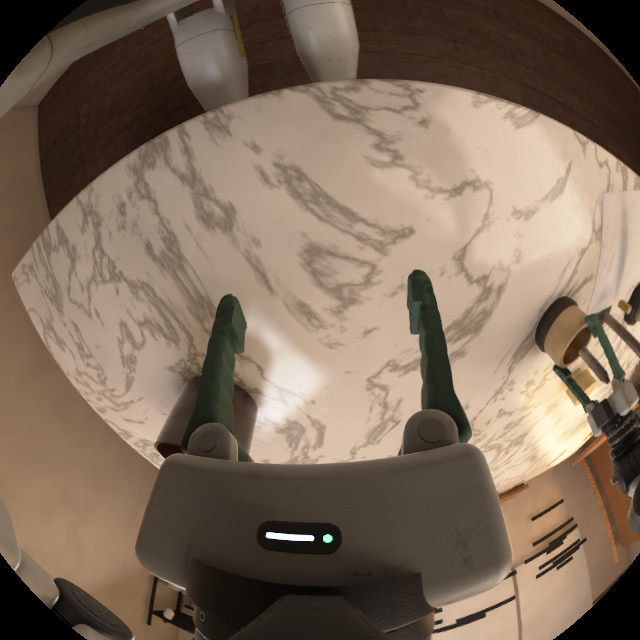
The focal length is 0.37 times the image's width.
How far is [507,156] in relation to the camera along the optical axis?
17.9 centimetres

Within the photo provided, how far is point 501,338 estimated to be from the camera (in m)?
0.328

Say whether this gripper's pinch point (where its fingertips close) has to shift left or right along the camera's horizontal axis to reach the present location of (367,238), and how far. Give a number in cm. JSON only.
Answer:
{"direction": "right", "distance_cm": 5.1}

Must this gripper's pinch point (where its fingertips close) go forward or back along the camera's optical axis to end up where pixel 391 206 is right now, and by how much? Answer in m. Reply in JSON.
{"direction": "forward", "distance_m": 0.057}

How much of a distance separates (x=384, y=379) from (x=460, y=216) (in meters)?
0.272

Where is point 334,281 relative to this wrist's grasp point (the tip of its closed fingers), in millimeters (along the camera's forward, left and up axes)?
(109, -15, 31)

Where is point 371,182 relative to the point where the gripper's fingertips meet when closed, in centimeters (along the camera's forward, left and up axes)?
(4.3, -5.2, 13.0)

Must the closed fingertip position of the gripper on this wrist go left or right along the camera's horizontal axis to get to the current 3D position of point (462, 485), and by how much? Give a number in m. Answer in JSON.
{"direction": "right", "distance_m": 0.031}

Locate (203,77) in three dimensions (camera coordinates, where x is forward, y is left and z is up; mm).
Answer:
(207, 189, 393)

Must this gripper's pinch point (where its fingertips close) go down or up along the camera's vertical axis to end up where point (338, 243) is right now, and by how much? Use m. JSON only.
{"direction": "up", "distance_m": 0.071}

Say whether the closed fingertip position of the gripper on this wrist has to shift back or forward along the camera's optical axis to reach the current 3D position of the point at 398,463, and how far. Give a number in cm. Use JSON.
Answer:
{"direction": "back", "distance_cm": 12.7}

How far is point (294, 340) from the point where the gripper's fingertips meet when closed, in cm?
16.9

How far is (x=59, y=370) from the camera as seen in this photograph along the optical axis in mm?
902

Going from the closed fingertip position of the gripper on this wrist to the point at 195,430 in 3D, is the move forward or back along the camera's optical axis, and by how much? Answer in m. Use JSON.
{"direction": "back", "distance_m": 0.097}

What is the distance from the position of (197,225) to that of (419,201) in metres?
0.259

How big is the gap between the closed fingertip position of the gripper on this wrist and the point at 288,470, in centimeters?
13.5

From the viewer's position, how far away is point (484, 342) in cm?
33.3

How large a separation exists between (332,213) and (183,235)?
18.4 centimetres

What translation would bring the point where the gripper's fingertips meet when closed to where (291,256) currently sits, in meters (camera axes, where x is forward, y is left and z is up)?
(0.092, 0.035, 0.058)

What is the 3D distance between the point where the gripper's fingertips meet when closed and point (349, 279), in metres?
0.117
